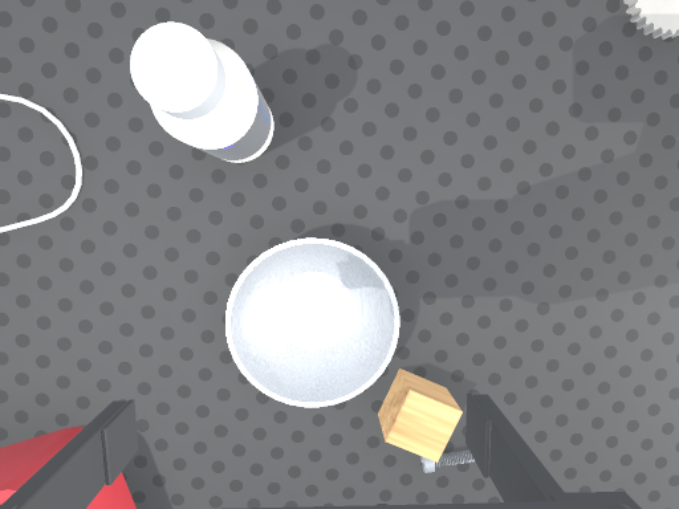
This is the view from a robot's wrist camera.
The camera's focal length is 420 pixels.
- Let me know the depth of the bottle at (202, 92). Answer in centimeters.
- 14.8 cm
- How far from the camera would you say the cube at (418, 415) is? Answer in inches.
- 9.7 in
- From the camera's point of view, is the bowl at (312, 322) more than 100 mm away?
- yep
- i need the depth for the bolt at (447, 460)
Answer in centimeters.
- 27.9 cm
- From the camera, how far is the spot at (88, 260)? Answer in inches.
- 10.3 in
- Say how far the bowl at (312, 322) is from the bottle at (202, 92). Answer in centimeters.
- 16.0 cm
